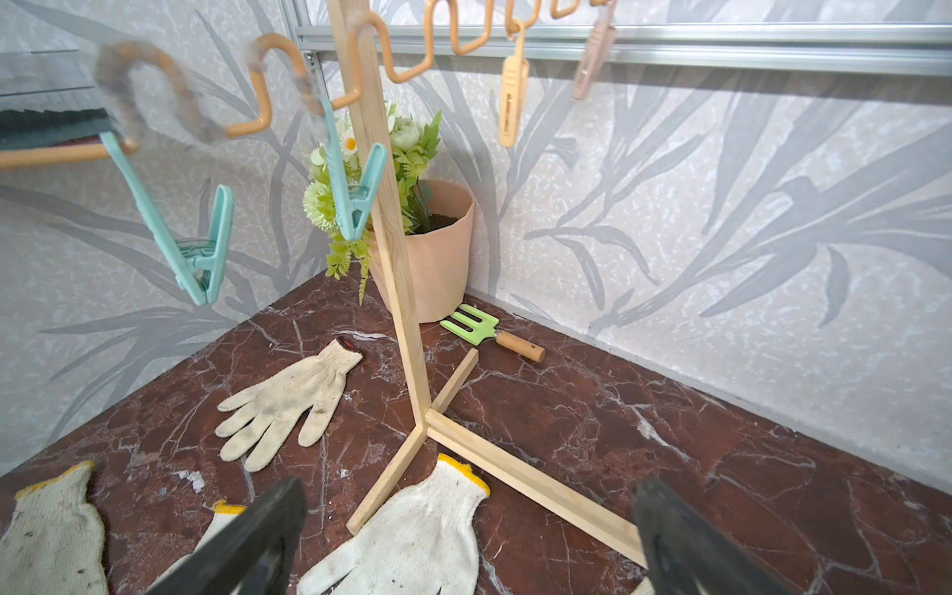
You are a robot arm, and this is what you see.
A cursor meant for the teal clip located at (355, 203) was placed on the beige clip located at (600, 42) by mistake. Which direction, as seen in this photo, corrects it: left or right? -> left
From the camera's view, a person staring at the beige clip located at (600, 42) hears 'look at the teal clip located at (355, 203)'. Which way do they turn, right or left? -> left
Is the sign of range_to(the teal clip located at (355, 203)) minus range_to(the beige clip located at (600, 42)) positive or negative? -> negative
